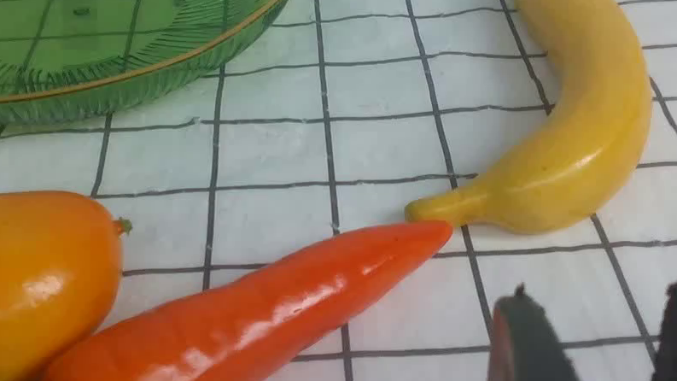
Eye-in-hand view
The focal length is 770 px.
1. Point (30,299) and point (425,340): which is further from the camera?
Point (425,340)
2. What distance is point (279,228) from the camera at?
29.9 centimetres
3. How far from point (75,40) is point (30,299)?
21.0 centimetres
4. Give me the range from the camera to point (623,43).
32.4 centimetres
5. Estimate the distance between the camera and point (221,165).
32.4 centimetres
6. I want to know how far point (152,55) is from the camera.
37.9 centimetres
